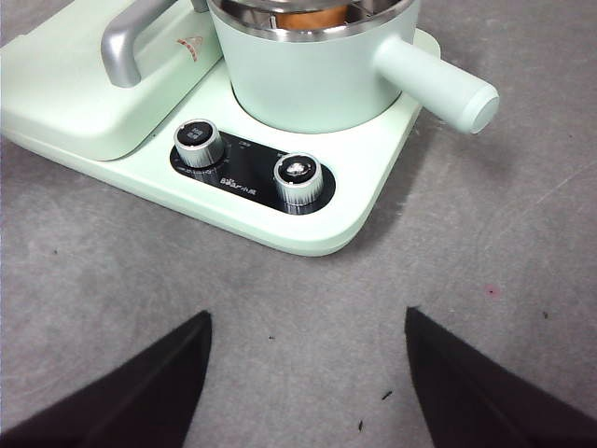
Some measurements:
range to the pot at pixel (x=308, y=74) from gripper tips (cm) ... 20.8
forward gap from the gripper tips along the gripper's pointing direction to the orange-brown potato at pixel (x=308, y=17) (cm) ... 18.8
